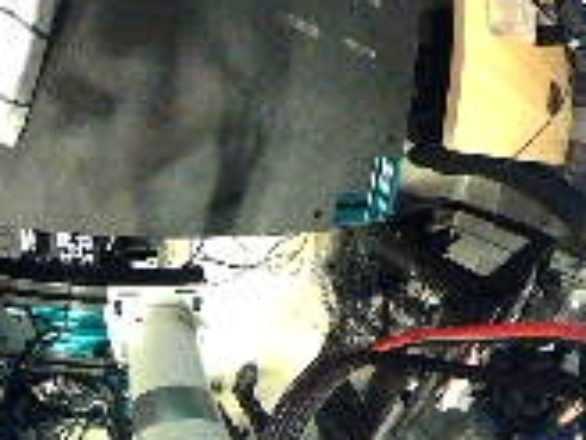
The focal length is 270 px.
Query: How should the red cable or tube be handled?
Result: It should be grasped gently and moved slowly, so that it does not pull on or snag the items around it.
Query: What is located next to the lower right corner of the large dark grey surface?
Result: A blue-green item with white markings is next to that corner.
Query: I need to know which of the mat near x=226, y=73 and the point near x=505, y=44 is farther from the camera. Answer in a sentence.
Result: In this photo, of the mat near x=226, y=73 and the point near x=505, y=44, the more distant one is the point near x=505, y=44.
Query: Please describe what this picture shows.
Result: The picture shows a cluttered workspace with a large dark grey flat surface, a pale cylindrical object, a red cable or tube, a tan panel and many dark, tangled items.
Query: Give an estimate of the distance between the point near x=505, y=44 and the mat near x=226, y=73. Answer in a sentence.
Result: The segment joining the point near x=505, y=44 and the mat near x=226, y=73 has a length of 23.9 inches.
